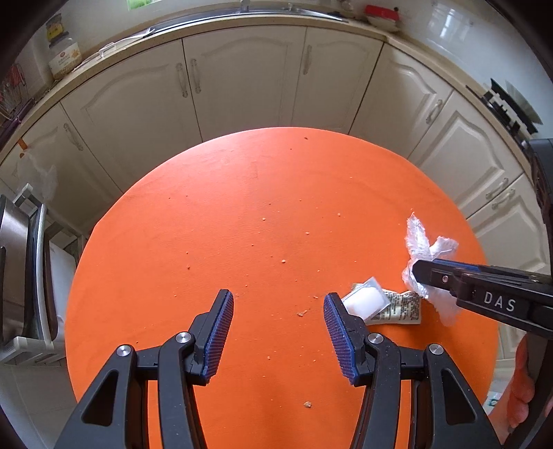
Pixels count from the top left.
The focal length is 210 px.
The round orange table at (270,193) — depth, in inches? about 9.1 inches
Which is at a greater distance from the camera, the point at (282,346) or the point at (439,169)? the point at (439,169)
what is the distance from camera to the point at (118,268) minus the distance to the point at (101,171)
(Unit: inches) about -17.6 inches
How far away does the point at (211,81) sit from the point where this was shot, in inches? about 22.3 inches
